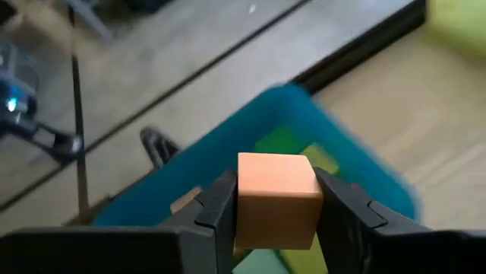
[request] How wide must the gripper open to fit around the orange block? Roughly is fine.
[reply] 3cm.
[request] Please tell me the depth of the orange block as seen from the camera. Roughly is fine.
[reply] 9cm.
